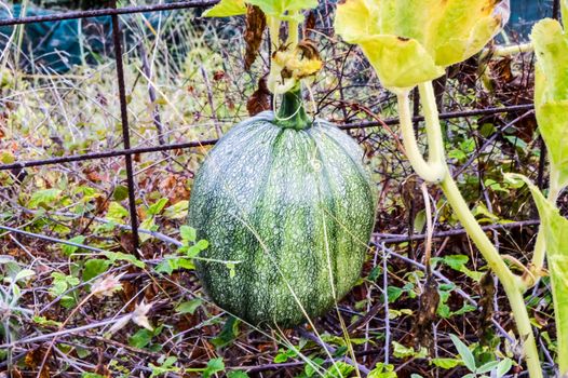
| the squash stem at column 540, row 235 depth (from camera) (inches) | 44.5 |
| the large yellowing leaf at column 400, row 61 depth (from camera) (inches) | 41.4 |
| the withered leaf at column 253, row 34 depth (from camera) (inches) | 49.3 |
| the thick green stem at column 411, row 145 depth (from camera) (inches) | 44.0 |
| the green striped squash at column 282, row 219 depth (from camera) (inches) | 47.5 |
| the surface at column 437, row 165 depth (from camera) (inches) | 44.1 |
